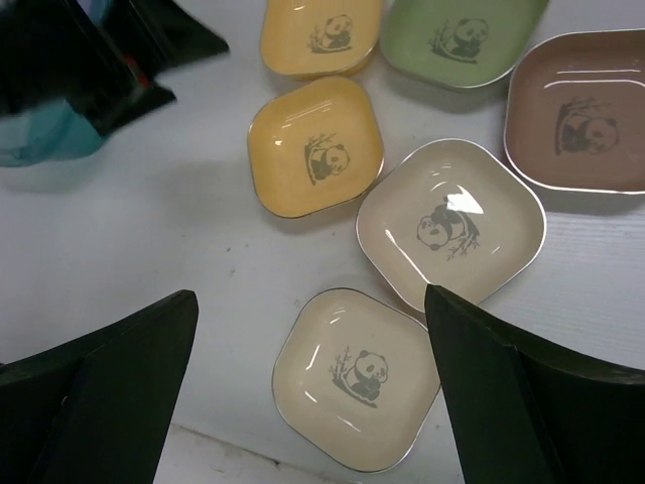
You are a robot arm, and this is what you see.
**Question:** what's the gap in depth from the surface at (312, 394) to the surface at (241, 86)
No need to be exact.
**Answer:** 4 inches

**Question:** depth of the surface at (211, 317)
No need to be exact.
**Answer:** 18 inches

**Question:** Tell me the distance from the viewpoint to the surface at (92, 118). No need to be exact.
**Answer:** 12 inches

**Question:** What's the depth to the surface at (293, 326)? No need to be exact.
**Answer:** 16 inches

